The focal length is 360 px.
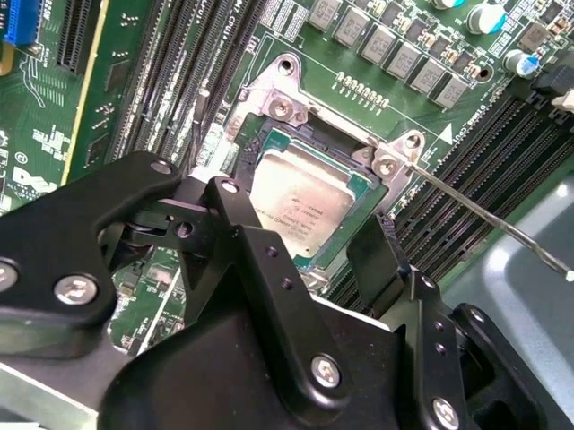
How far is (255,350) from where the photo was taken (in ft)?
0.226

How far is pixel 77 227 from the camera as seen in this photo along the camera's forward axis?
7.2cm

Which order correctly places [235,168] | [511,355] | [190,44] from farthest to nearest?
[235,168], [190,44], [511,355]

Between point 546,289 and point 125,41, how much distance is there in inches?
6.88

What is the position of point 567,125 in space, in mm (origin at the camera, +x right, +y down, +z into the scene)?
(96, -29, 119)

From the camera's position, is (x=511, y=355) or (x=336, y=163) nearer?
(x=511, y=355)

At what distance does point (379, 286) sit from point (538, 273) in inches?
2.81

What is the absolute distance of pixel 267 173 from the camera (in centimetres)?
14.1

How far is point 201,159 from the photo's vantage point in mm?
146

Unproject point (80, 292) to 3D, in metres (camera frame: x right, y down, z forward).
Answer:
(-0.035, 0.014, 0.060)

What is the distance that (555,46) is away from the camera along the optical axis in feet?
0.389

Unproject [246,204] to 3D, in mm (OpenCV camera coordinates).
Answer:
(-12, -2, 108)

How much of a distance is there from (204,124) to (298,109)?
0.037 m

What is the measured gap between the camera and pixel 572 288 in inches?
5.03

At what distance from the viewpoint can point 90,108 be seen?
4.31 inches

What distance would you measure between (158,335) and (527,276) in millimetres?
188

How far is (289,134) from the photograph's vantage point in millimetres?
136

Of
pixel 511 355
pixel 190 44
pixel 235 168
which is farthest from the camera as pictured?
pixel 235 168

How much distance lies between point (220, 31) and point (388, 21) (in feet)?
0.186

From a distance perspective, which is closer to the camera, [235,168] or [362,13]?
[362,13]

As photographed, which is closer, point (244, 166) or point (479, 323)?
point (479, 323)

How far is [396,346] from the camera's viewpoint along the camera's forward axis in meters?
0.090

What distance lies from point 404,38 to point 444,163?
0.051 meters
